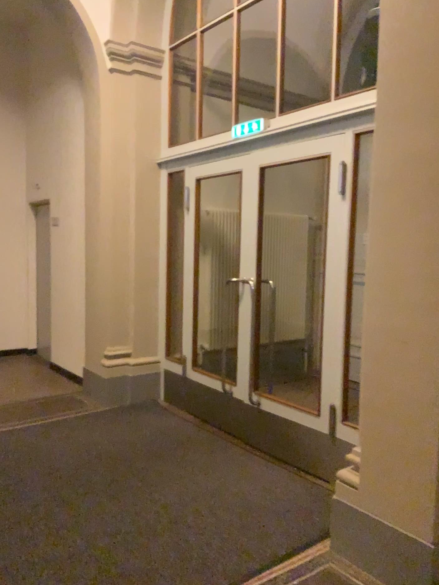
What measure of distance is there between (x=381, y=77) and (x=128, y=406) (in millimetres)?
3465

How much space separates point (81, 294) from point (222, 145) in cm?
200

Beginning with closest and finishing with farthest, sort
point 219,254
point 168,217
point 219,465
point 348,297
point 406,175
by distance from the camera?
1. point 406,175
2. point 348,297
3. point 219,465
4. point 219,254
5. point 168,217

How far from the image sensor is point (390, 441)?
2.20 m

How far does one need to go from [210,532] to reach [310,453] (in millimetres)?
971

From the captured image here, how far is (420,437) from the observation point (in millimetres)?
2082

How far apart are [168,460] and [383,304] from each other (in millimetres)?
1998

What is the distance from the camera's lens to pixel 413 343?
82.1 inches

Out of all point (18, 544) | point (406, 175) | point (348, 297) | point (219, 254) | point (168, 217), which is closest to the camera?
point (406, 175)

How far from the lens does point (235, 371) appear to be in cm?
390

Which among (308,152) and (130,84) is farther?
(130,84)

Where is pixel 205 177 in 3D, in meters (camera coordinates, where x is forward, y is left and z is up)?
(4.23, 0.12, 0.97)

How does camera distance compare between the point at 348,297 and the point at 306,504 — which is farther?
the point at 348,297

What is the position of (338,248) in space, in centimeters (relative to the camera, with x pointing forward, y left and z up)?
(305, -73, 27)

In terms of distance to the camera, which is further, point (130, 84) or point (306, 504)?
point (130, 84)

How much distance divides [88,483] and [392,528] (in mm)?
1797

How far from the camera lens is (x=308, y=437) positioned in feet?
10.9

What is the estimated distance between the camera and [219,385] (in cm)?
412

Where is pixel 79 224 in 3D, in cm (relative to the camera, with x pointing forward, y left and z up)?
(480, 134, 65)

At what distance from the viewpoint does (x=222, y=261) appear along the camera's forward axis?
4239 millimetres

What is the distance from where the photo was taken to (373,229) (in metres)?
2.23

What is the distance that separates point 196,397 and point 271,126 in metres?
2.34

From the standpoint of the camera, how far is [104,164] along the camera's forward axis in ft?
15.2
